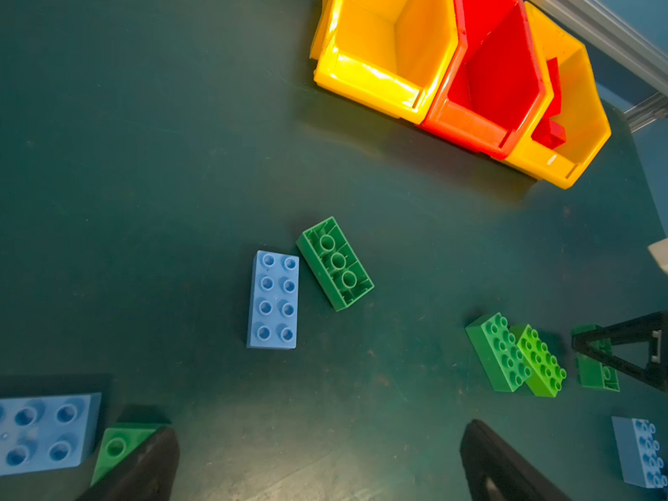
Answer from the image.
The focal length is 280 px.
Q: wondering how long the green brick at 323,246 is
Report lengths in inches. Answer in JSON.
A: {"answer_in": 2.6}
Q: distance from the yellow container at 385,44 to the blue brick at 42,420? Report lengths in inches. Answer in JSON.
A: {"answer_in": 17.2}
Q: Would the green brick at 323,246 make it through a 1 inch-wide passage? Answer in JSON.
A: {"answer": false}
